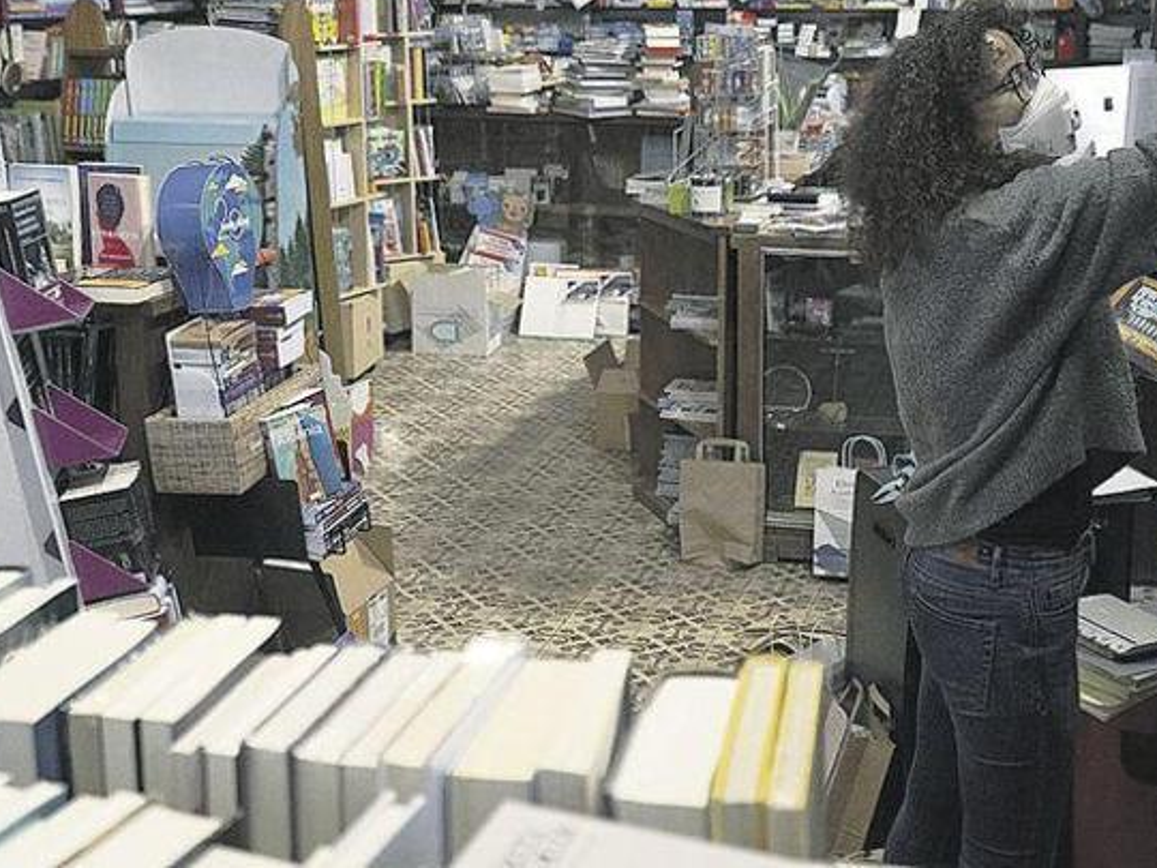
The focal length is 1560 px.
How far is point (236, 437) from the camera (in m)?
3.48
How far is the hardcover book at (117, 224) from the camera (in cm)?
358.0
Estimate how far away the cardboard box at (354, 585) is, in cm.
413.3
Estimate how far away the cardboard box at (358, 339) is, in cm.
706.6
